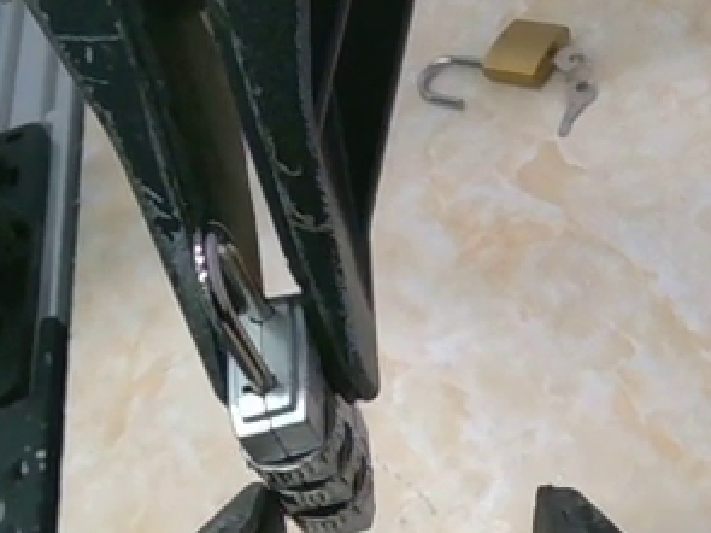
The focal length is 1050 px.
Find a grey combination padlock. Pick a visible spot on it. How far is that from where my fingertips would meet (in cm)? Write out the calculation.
Where the fingertips would meet: at (418, 508), depth ≈ 14.9 cm
Grey combination padlock: at (300, 428), depth ≈ 13.2 cm
Forward = object depth - fingertip depth = 13.2 - 14.9 = -1.7 cm
Right of the fingertips ≈ -1.4 cm
Down from the fingertips ≈ -1.2 cm
Total distance = sqrt(forward^2 + right^2 + down^2) = sqrt((-1.7)^2 + (-1.4)^2 + (-1.2)^2) = 2.5 cm
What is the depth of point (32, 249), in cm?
54.1
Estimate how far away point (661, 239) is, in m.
0.441
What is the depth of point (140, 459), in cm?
45.2
